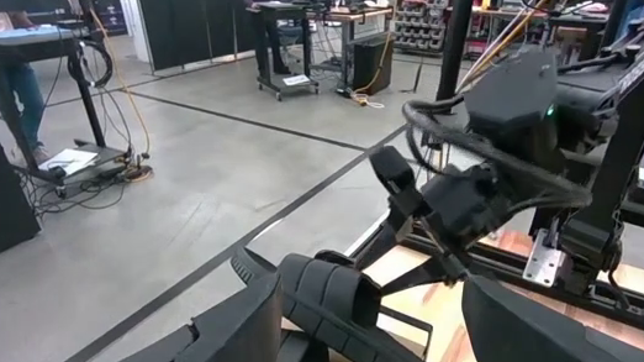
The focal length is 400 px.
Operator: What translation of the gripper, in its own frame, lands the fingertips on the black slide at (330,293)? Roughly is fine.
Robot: 2 cm to the left; 13 cm down; 22 cm forward
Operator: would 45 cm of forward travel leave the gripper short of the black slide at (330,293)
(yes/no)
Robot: no
